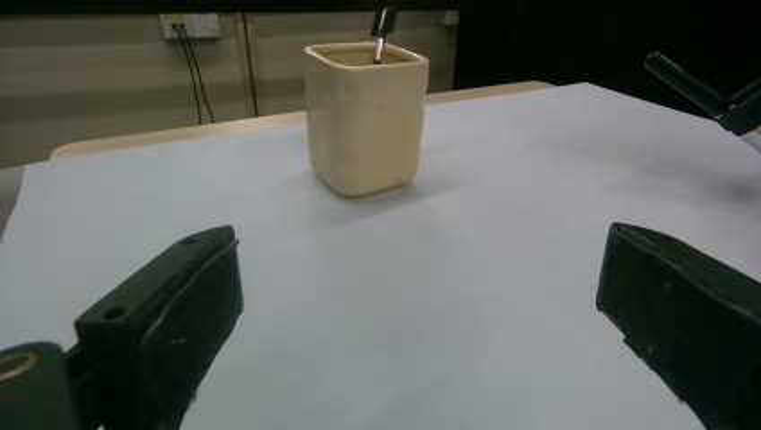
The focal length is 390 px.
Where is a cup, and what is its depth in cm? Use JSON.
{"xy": [365, 115], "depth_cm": 28.5}
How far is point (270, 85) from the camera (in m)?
1.496
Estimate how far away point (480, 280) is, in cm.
25.5
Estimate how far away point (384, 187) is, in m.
0.335
